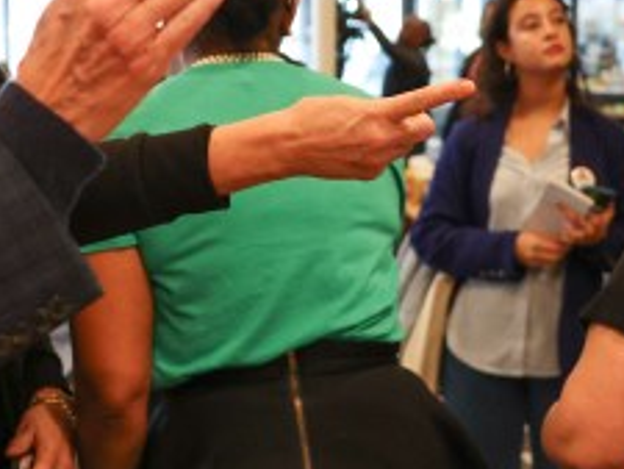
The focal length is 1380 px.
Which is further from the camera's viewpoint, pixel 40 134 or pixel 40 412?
pixel 40 412

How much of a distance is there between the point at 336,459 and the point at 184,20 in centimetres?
93

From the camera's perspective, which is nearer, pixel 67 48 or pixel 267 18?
pixel 67 48

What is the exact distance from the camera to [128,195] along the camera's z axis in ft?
3.84

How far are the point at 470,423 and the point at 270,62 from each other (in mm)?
1615

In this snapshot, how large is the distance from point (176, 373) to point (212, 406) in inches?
2.4

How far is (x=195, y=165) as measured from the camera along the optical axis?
1174 millimetres

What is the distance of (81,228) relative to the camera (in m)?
1.21

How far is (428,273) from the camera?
324 centimetres

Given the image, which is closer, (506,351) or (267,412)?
(267,412)

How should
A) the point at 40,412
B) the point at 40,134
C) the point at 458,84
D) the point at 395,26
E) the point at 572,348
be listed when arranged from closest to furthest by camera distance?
the point at 40,134
the point at 458,84
the point at 40,412
the point at 572,348
the point at 395,26

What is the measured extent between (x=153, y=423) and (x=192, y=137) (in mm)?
637

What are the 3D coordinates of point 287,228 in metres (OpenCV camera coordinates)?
(-0.03, -0.01, 1.69)

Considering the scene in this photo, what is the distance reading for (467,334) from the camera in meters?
3.13

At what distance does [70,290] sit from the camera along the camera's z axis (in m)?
0.82

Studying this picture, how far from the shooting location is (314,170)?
3.87ft

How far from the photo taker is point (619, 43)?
15997mm

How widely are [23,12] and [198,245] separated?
1389cm

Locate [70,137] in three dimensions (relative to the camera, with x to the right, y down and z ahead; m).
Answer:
(-0.14, -0.06, 0.80)

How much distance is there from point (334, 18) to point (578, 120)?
16.6 ft

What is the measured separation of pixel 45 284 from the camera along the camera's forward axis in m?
0.80

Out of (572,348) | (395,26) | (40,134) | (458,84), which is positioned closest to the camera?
(40,134)

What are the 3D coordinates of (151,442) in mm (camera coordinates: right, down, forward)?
(-200, 258, 1721)
